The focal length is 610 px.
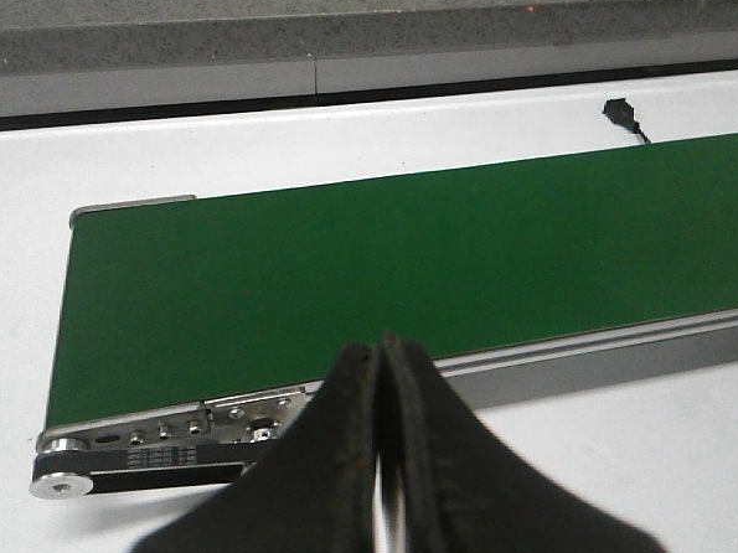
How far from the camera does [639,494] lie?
374 millimetres

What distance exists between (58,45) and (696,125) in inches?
22.99

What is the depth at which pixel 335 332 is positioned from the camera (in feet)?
1.153

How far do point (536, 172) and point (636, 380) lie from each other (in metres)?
0.158

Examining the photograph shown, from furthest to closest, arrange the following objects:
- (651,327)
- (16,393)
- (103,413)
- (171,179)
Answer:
(171,179), (16,393), (651,327), (103,413)

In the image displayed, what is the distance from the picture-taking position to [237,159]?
541 millimetres

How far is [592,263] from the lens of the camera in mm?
390

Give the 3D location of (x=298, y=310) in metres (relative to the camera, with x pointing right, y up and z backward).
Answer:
(-0.041, -0.020, -0.360)

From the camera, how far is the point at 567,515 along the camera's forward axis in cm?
6.3

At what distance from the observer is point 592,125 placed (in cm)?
58.8

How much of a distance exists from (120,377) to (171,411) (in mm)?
36

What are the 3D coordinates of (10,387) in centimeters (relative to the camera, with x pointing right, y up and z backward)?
(-22.7, -7.0, -39.9)

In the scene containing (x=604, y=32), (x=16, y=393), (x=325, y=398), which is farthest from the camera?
(x=604, y=32)

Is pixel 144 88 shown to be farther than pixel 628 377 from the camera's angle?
Yes

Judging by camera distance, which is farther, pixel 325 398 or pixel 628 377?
pixel 628 377

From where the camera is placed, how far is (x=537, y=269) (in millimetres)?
384

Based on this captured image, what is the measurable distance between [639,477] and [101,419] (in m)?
0.309

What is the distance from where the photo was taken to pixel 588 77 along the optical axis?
63.0 centimetres

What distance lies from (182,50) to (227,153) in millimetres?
93

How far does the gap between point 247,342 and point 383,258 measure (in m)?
0.100

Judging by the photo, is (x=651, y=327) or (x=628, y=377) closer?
(x=651, y=327)

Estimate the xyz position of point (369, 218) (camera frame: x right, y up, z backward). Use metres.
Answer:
(0.000, 0.039, -0.408)

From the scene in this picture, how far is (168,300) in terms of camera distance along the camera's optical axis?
1.184ft
